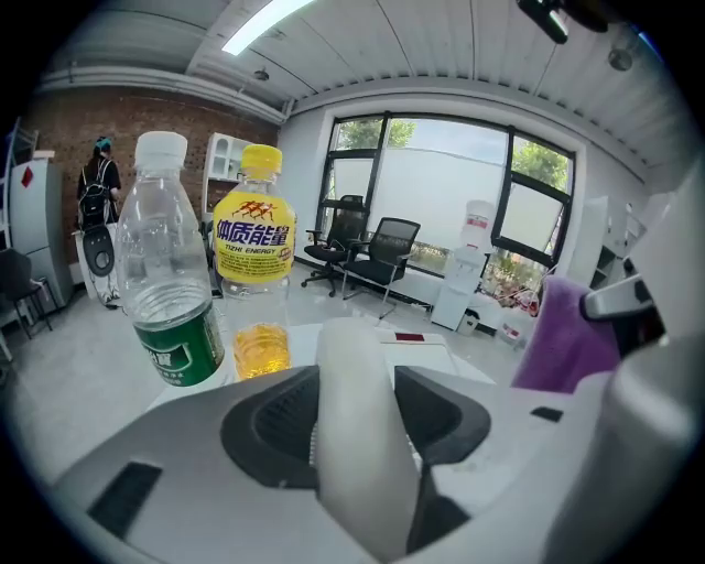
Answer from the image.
What's the depth to the spot at column 441, row 327 (metres)? A rough figure will do.

approx. 1.6 m

Nearer to camera: the spot at column 447, row 279, or the spot at column 315, row 261?

the spot at column 447, row 279

Work out how far the spot at column 318, row 182 is from the camera's viewpoint. (in metres) A rough figure will do.

approx. 2.5 m

How far off is the spot at column 210, row 212 from whoever took this picture (metres)? A rough figure will do.

approx. 2.0 m

How far from the camera would you say the spot at column 237, row 170 is (metres)? A rough figure will do.

approx. 2.0 m

The spot at column 337, row 248: less than 3 m from camera? Reply YES or NO.

YES

What's the straight distance from the spot at column 315, row 261 over to the spot at column 441, row 327 (metres)? A rough figure will do.

approx. 2.1 m

